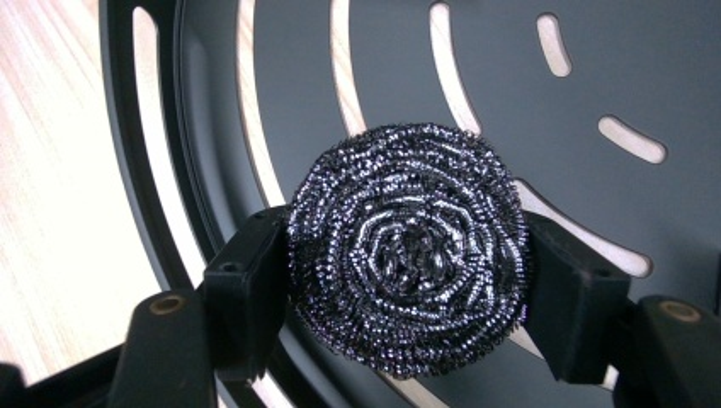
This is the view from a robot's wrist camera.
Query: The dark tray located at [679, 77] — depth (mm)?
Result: Roughly 133 mm.
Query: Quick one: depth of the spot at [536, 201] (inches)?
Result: Estimated at 5.4 in.
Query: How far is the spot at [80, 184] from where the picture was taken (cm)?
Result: That's 15.8 cm.
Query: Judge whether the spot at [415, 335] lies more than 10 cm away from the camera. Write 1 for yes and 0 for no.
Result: 0
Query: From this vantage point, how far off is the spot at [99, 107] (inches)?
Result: Roughly 6.3 in from the viewpoint.
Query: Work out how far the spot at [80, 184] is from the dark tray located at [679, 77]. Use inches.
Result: About 9.5 in apart.
